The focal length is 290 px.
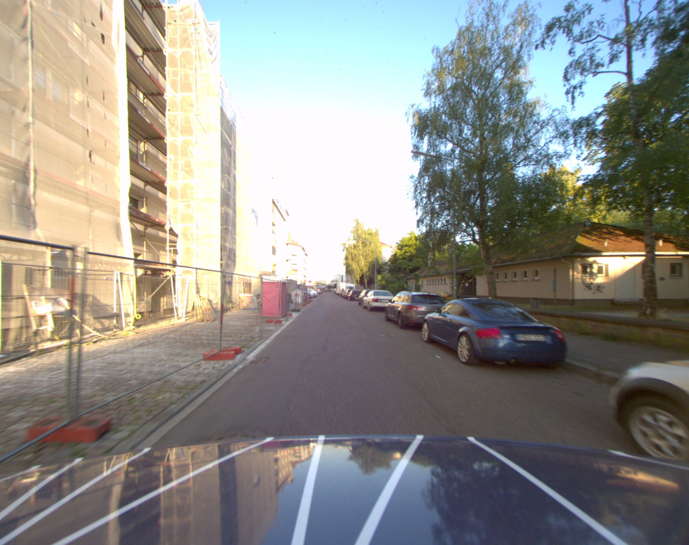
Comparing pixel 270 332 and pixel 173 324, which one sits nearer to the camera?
pixel 270 332

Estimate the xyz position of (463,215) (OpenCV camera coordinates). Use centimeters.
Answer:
(582, -279, 1523)

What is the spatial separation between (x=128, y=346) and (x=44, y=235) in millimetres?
3516

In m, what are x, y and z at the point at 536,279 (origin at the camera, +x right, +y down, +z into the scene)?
(13.78, 0.62, 22.31)

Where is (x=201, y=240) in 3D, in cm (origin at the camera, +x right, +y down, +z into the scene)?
(-698, -155, 1365)

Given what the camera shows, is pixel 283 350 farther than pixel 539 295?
No

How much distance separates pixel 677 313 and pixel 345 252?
55238 mm

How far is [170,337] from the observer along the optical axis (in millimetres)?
9279

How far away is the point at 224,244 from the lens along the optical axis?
80.4ft

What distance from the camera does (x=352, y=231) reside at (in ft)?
211

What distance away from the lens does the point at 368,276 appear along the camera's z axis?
63.1 meters

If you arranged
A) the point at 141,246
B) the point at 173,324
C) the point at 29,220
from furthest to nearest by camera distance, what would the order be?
the point at 141,246 → the point at 173,324 → the point at 29,220

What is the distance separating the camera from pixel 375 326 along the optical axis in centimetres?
1258

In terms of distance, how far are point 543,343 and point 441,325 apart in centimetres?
216

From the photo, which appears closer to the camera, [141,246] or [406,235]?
[141,246]

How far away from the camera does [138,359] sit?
630cm

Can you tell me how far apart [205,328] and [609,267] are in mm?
22976

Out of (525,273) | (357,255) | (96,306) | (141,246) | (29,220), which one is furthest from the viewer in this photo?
(357,255)

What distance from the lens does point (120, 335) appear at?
8.93 meters

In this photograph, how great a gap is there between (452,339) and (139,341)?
8.95 m

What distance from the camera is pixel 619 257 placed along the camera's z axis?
62.2ft

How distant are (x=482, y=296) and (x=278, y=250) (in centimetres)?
3304

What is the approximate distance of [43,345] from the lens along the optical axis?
21.0 feet
